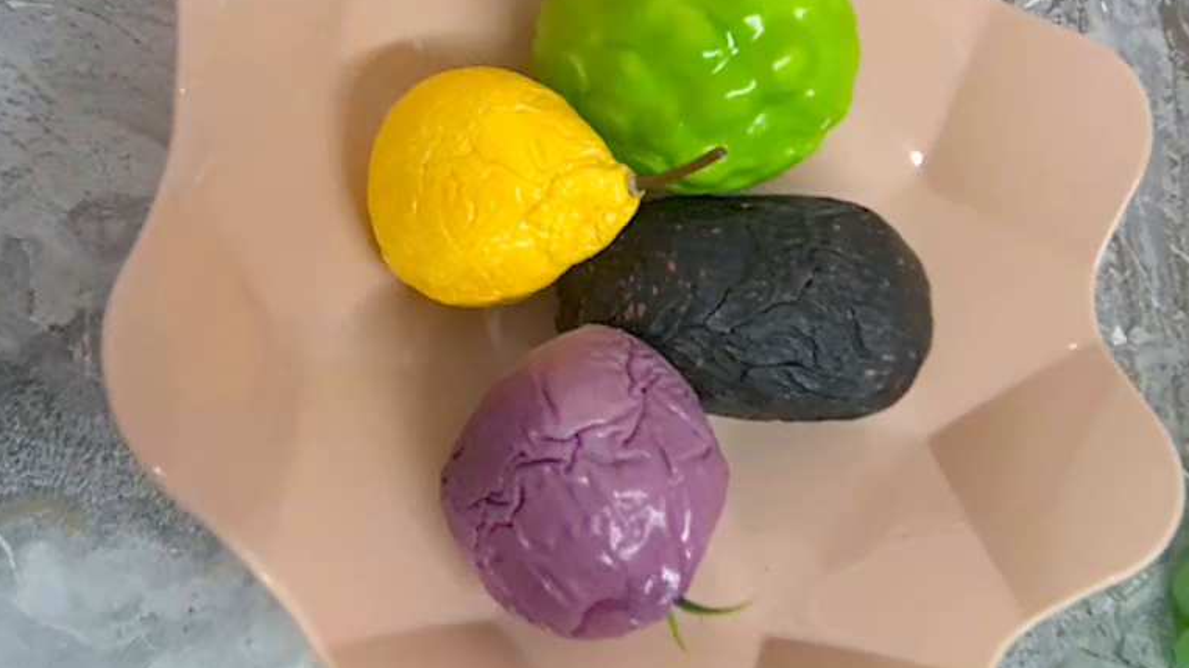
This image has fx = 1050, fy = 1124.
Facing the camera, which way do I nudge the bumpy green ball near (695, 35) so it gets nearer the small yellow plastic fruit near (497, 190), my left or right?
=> right
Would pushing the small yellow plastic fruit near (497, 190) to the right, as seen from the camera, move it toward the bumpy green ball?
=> yes
